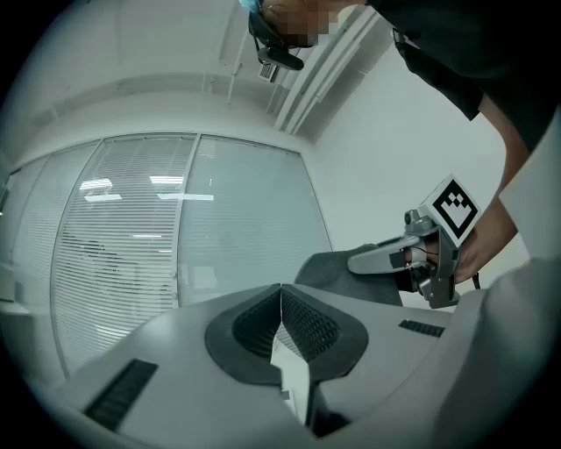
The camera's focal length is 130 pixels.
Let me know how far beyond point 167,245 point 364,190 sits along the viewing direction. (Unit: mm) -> 378 mm
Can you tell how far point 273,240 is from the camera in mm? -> 912 mm
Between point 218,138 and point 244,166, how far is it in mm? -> 439 mm
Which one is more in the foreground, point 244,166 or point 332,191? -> Point 244,166
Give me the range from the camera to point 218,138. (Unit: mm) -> 1070 mm
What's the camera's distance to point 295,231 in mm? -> 1023 mm
